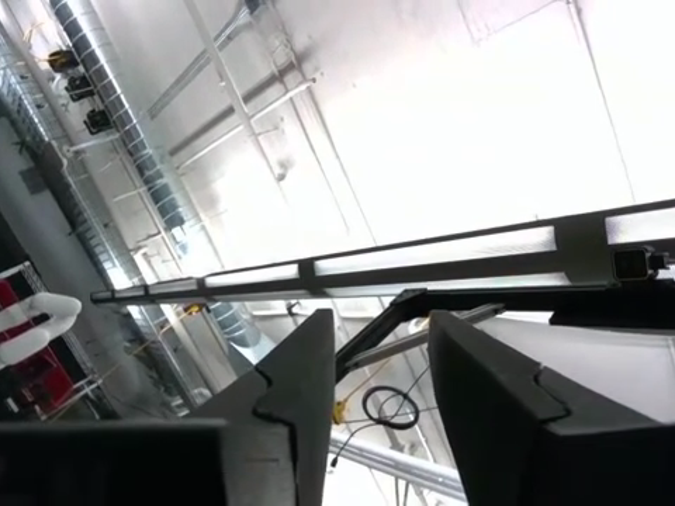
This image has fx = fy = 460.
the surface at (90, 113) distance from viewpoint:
3.8 m
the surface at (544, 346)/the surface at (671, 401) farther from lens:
the surface at (544, 346)
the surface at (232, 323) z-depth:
3.7 m
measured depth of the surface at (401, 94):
2.2 m
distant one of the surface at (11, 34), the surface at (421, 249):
the surface at (11, 34)
